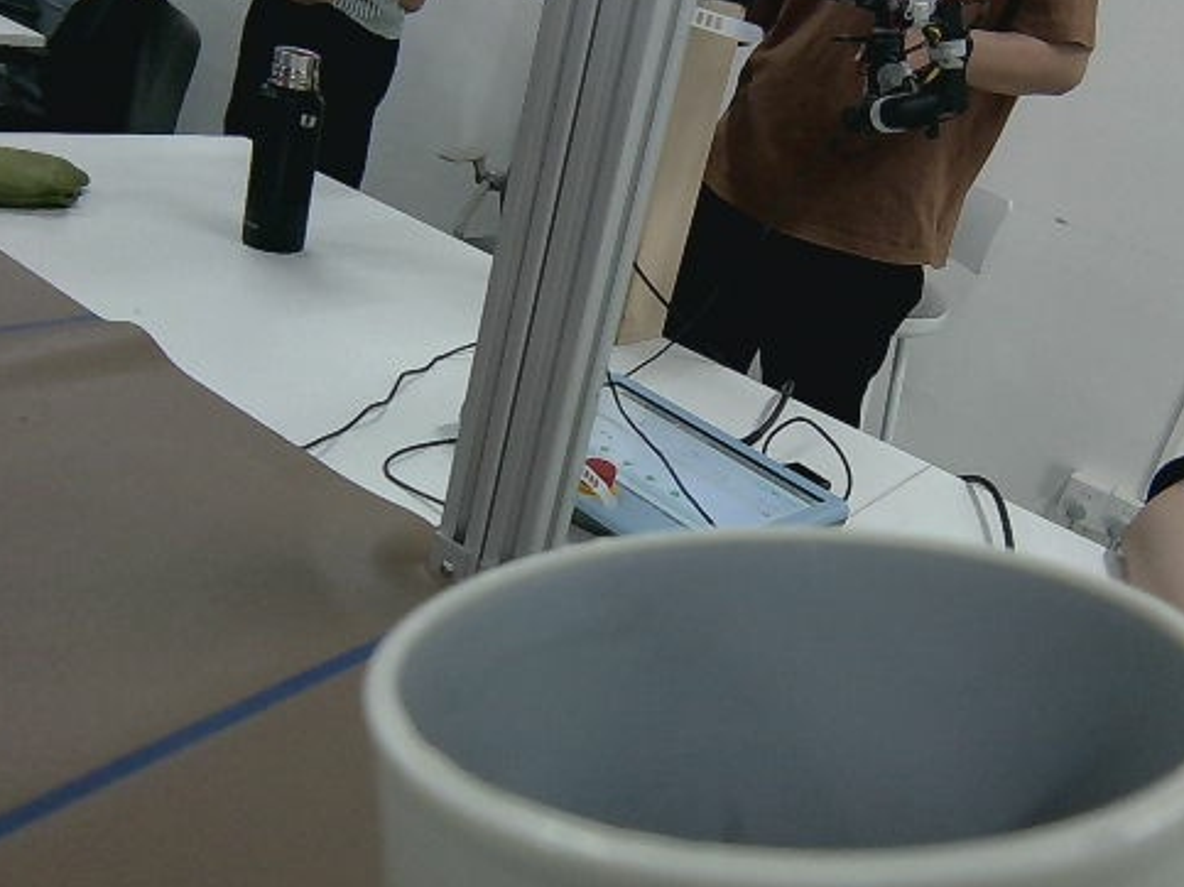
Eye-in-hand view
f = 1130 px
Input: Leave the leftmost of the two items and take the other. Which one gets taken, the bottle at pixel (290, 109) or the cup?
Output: The cup
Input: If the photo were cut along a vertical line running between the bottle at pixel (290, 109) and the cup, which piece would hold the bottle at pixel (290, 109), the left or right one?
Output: Left
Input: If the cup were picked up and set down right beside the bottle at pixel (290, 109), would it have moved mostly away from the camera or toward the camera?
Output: Away from the camera
